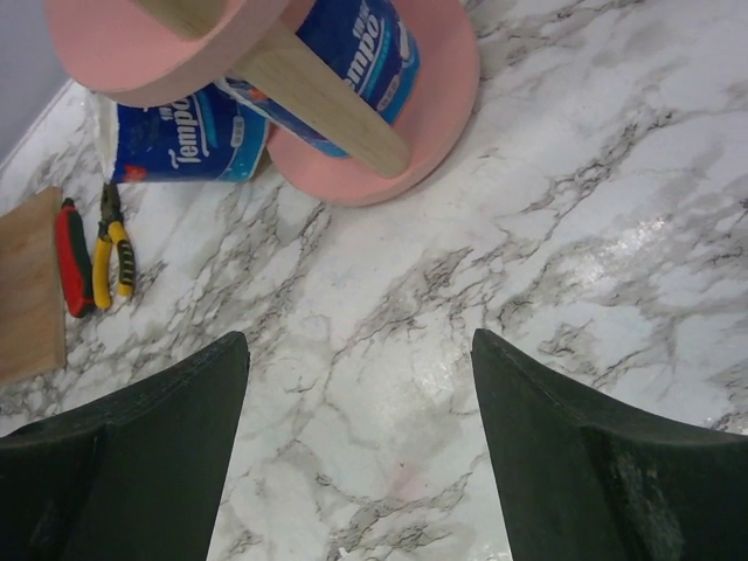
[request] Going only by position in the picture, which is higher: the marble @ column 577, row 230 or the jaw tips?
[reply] the marble @ column 577, row 230
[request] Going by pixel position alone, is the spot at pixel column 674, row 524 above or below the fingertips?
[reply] below
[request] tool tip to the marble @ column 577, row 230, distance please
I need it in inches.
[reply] 8in
